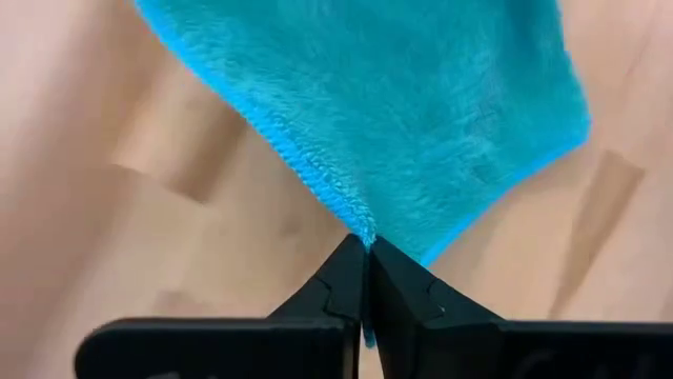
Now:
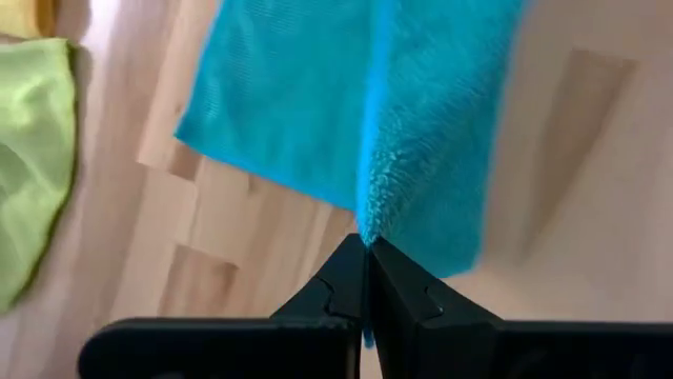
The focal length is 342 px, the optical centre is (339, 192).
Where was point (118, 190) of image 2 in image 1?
[76, 200]
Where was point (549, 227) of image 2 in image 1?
[573, 299]
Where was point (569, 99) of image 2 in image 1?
[599, 185]
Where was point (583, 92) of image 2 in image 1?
[608, 181]
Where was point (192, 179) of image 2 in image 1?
[206, 201]
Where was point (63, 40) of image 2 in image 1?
out of view
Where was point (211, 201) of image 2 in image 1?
[231, 236]
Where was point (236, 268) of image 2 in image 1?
hidden
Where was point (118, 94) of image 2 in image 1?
[100, 59]
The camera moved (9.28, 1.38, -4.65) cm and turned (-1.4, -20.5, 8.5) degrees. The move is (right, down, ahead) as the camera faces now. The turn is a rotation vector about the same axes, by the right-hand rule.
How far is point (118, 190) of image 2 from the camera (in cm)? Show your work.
Match in image 1: (76, 200)
Lens distortion: small
With the camera's turn undone = (76, 200) rotated by (1.4, 20.5, -8.5) degrees = (237, 215)
Shift in x = 237 − 118 = 119 px
Pixels from centre = 237 − 339 = -102 px
Depth = (focal length × move right − pixels from centre × move ahead) ÷ shift = (342 × 9.28 − (-102) × (-4.65)) ÷ 119 = (3173.76 − 474.3) ÷ 119 = 2699.46 ÷ 119 = 22.7 cm
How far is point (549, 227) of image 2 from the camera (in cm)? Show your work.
Match in image 1: (573, 299)
Lens distortion: small
With the camera's turn undone = (573, 299) rotated by (1.4, 20.5, -8.5) degrees = (844, 272)
Shift in x = 844 − 549 = 295 px
Pixels from centre = 844 − 339 = 505 px
Depth = (focal length × move right − pixels from centre × move ahead) ÷ shift = (342 × 9.28 − 505 × (-4.65)) ÷ 295 = (3173.76 − (-2348.25)) ÷ 295 = 5522.01 ÷ 295 = 18.7 cm
